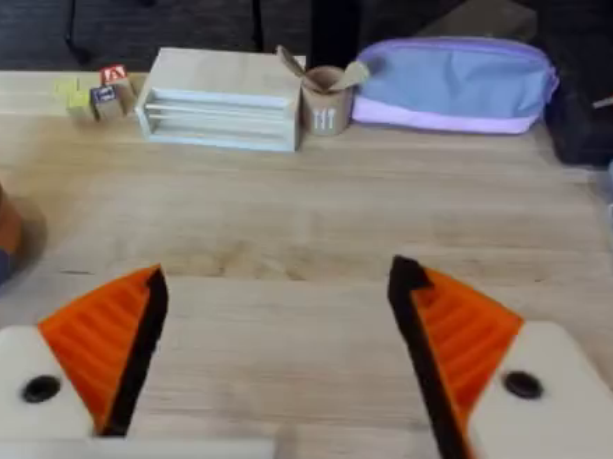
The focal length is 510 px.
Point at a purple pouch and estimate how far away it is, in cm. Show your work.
Position in the image: (467, 84)
Edges: (367, 80), (554, 88)
Size in the image = √((554 - 367)² + (88 - 80)²) = 187 px
True size ≈ 22.3 cm
Distance = focal length × true size / size in the image = 510 × 22.3 / 187 = 60.8 cm
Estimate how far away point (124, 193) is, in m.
0.601
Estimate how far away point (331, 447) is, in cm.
43.4
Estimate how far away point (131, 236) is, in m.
0.565
